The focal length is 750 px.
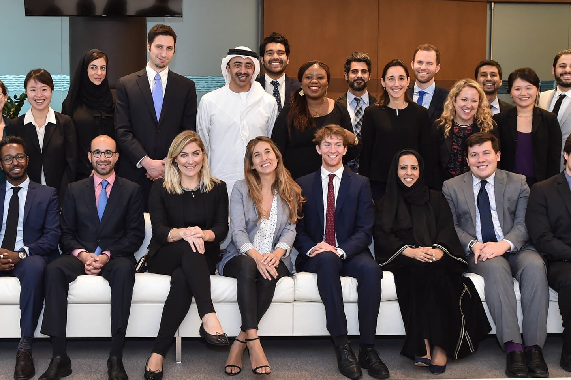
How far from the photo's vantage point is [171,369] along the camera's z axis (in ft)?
14.0

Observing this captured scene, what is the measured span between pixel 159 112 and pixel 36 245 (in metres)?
1.32

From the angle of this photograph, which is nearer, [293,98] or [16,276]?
[16,276]

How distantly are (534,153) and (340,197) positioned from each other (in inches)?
58.5

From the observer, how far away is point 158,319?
4.35 m

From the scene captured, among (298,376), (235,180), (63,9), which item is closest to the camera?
(298,376)

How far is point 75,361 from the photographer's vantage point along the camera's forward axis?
435 cm

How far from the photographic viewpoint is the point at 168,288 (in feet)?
14.2

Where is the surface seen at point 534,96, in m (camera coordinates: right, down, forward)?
(1.70, -0.64, 5.23)

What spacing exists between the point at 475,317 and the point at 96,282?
86.8 inches

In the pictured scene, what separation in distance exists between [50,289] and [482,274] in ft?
8.24

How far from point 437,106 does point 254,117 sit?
139 cm

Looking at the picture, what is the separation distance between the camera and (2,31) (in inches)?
301

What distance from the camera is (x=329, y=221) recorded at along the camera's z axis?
4695mm

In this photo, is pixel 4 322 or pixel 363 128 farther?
pixel 363 128

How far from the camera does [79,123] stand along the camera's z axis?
17.0 ft

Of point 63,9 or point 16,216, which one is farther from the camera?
point 63,9

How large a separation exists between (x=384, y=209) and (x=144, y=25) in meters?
3.51

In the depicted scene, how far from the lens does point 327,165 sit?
474 cm

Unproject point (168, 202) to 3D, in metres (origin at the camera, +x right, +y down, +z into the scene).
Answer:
(-0.71, 0.07, 4.53)

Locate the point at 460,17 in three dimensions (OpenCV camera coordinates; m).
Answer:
(1.96, -1.95, 8.53)

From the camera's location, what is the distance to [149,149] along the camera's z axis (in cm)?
519

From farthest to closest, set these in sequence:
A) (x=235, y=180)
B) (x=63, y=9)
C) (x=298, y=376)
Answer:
(x=63, y=9)
(x=235, y=180)
(x=298, y=376)
